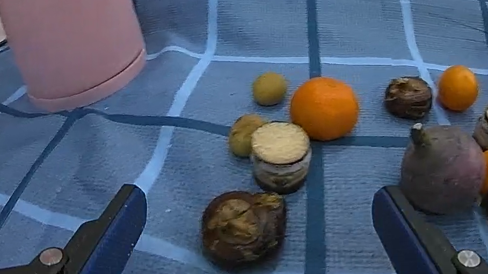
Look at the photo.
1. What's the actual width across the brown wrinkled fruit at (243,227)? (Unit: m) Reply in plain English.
The brown wrinkled fruit at (243,227) is roughly 0.039 metres across.
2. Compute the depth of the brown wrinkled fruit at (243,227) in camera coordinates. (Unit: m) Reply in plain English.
In camera coordinates, the brown wrinkled fruit at (243,227) has a depth of 0.143 metres.
